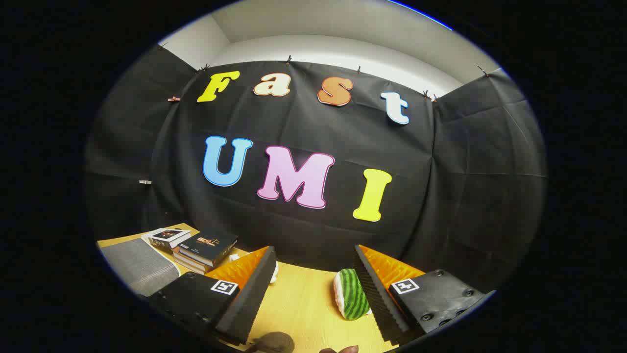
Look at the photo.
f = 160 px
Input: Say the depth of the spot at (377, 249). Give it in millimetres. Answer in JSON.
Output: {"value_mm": 839}
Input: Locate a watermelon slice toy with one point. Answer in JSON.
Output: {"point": [351, 294]}
